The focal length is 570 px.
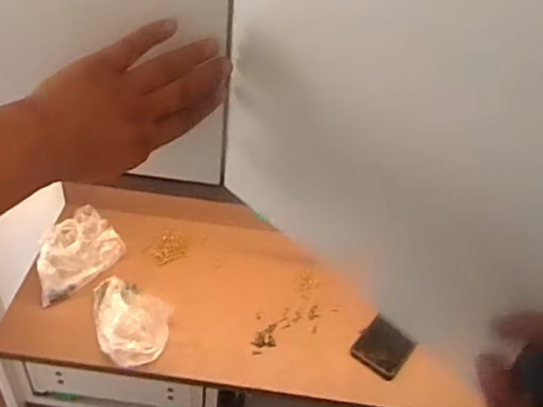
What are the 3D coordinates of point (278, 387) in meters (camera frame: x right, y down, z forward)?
(0.011, 0.285, 0.893)

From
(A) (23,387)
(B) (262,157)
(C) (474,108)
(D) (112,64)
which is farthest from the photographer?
(A) (23,387)

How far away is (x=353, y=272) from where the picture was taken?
513mm

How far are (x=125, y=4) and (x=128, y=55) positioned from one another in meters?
0.227

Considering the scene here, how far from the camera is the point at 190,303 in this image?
38.85 inches

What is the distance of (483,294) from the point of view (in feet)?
1.376

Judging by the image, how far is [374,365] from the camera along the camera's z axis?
931mm

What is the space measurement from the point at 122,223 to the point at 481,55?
83.5 cm

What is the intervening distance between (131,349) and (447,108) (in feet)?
2.074

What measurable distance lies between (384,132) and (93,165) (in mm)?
237

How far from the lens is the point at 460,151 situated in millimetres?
418

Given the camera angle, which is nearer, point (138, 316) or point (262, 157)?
point (262, 157)

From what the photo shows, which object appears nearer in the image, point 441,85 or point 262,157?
point 441,85

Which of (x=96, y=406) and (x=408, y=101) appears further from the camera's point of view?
(x=96, y=406)

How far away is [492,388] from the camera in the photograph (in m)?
0.397

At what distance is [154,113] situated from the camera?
474 mm

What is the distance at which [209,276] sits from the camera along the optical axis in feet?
3.364

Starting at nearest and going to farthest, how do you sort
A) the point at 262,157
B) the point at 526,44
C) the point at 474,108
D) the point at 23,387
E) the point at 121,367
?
the point at 526,44
the point at 474,108
the point at 262,157
the point at 121,367
the point at 23,387

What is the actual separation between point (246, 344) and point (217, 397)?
0.129 m

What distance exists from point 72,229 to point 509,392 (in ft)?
2.646

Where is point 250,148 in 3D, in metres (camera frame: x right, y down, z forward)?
(-0.020, -0.052, 0.545)

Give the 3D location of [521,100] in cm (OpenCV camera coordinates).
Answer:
(16.3, -6.7, 37.7)

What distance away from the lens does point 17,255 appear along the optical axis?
1.379 m
